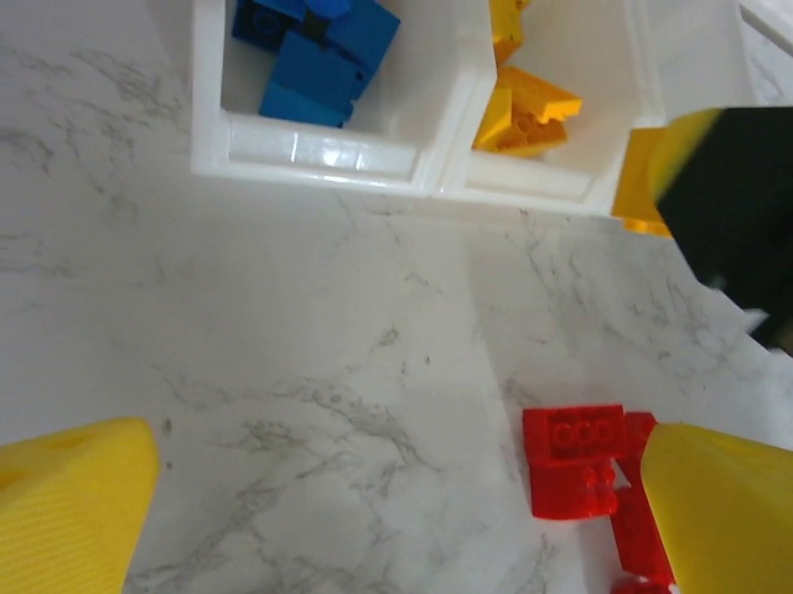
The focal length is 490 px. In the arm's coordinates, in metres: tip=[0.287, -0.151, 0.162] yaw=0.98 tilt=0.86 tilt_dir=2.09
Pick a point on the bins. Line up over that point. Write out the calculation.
Bins: at (324, 154)
Spot straight below the gripper: (251, 420)
Offset right in the picture: about 0.015 m
Offset up in the picture: about 0.122 m
Picture right, in the arm's axes = (cos(yaw), sin(yaw)) = (cos(0.98), sin(0.98)) = (0.557, 0.830)
Picture up, in the arm's axes = (-sin(yaw), cos(yaw)) = (-0.830, 0.557)
Move = offset right * picture right + offset up * picture up = 0.015 * (0.557, 0.830) + 0.122 * (-0.830, 0.557) = (-0.093, 0.080) m
New position = tip + move = (0.287, -0.151) + (-0.093, 0.080) = (0.194, -0.071) m
Distance to move = sqrt((-0.093)^2 + 0.080^2) = 0.123 m
Lined up to begin with (within 0.02 m)? 0.123 >= 0.02, so no
